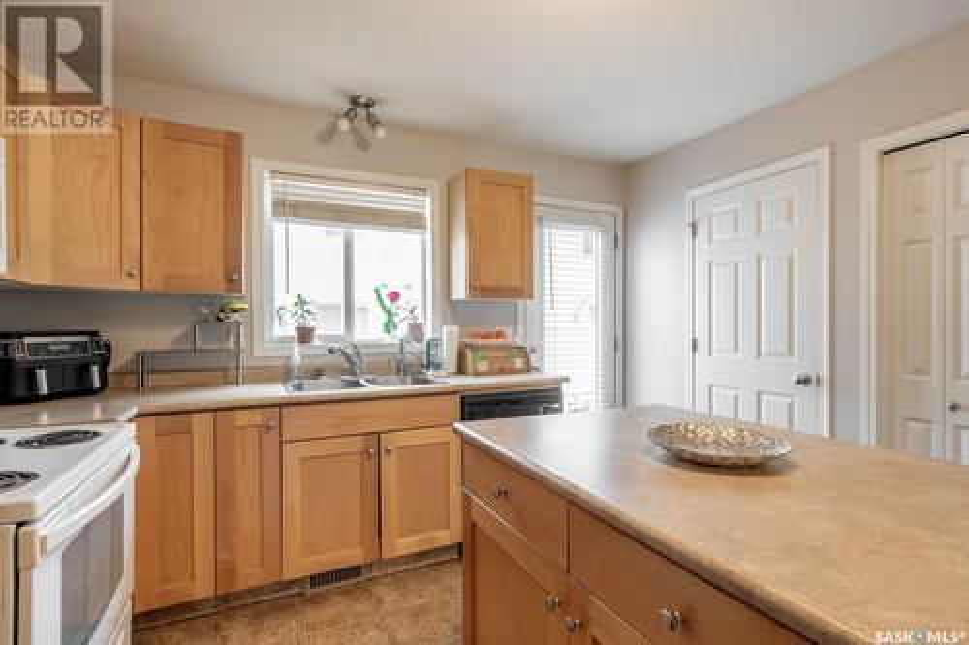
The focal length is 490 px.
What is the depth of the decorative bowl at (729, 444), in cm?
117.2
